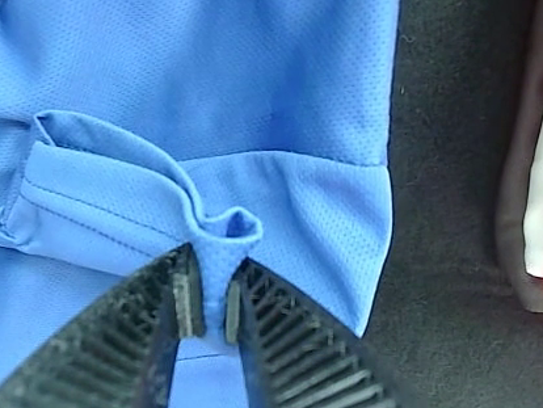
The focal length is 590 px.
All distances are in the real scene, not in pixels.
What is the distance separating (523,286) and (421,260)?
3.5cm

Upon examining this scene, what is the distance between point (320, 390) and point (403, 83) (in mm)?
143

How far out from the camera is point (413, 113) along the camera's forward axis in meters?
0.214

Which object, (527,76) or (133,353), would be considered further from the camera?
(527,76)

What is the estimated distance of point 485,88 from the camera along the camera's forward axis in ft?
0.698

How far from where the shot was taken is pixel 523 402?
0.243 m

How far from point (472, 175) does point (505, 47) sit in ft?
0.149

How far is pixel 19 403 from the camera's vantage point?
0.086 m

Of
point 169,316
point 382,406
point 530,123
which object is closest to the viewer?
point 382,406

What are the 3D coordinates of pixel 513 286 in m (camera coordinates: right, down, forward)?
(0.085, 0.029, 0.219)

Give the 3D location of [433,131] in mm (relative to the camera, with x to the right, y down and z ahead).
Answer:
(58, -26, 216)

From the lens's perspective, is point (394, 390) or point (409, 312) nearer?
point (394, 390)

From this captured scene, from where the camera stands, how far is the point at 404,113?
21.4 centimetres

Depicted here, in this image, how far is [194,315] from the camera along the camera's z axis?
12.6 centimetres

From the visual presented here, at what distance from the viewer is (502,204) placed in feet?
0.717

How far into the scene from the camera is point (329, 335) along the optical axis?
0.104 metres

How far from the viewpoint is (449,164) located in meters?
0.219

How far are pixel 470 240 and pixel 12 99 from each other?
0.165 metres

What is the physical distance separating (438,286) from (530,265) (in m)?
0.037

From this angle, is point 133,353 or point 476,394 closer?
point 133,353

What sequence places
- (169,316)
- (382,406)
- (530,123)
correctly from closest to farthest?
(382,406) → (169,316) → (530,123)

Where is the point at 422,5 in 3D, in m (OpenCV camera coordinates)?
(0.052, -0.068, 0.205)
